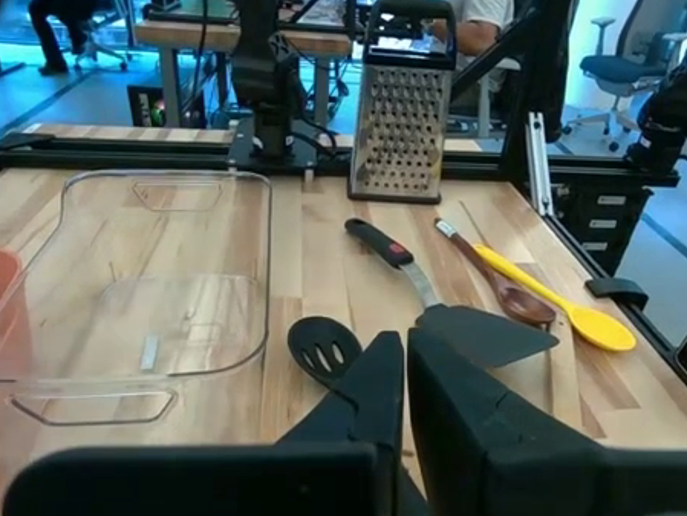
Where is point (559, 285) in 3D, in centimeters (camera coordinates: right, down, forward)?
(23.0, 2.9, 51.8)

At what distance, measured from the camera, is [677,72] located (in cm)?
70.2

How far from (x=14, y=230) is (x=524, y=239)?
58.5 cm

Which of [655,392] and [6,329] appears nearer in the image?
[6,329]

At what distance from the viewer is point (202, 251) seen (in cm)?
53.9

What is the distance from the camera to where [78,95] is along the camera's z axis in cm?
378.6

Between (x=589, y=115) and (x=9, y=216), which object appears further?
(x=589, y=115)

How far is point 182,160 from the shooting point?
0.717 metres

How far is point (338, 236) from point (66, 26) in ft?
15.154

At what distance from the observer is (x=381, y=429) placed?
63 mm

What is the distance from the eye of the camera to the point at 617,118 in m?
3.560

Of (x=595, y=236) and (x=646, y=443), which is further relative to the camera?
(x=595, y=236)

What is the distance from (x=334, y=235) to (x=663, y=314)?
1837 millimetres

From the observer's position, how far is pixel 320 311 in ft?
1.510

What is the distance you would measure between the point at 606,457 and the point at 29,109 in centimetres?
421.2

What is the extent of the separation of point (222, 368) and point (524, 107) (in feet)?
1.812

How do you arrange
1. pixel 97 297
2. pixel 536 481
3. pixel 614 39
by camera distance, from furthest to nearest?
pixel 614 39
pixel 97 297
pixel 536 481

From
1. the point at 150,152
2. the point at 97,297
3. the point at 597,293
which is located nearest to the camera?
the point at 97,297

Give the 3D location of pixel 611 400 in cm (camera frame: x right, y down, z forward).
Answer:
(21.3, 11.3, 38.2)

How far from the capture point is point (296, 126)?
75.8 centimetres

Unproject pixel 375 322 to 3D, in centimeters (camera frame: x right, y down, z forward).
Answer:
(2.9, 5.9, 45.1)

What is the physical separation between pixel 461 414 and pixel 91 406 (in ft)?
1.172

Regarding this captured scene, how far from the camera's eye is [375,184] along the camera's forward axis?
665mm
